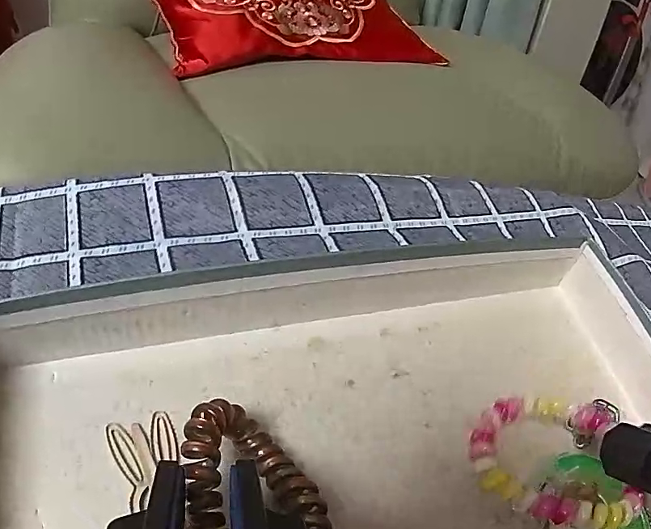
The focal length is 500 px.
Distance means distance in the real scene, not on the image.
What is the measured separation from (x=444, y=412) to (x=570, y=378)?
0.259ft

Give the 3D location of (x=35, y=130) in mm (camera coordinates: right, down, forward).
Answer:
(-246, -129, 377)

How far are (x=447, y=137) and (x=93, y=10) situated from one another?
63.5 centimetres

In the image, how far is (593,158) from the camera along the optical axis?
666 millimetres

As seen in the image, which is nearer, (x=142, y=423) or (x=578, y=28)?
(x=142, y=423)

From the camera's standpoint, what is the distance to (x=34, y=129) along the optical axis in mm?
378

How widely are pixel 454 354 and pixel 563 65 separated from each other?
1.220 metres

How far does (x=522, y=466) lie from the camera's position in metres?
0.170

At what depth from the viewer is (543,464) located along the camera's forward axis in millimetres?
173

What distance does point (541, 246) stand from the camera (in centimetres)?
22.6

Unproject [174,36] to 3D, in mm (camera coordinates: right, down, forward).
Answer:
(-197, -337, 648)

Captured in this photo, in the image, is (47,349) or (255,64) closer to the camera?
(47,349)

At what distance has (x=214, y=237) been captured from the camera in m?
0.225

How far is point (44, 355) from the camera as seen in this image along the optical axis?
0.149 meters

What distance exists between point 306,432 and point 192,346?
51 millimetres

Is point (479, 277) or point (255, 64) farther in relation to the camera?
point (255, 64)

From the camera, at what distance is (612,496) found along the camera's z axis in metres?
0.157

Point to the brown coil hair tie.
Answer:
(205,498)
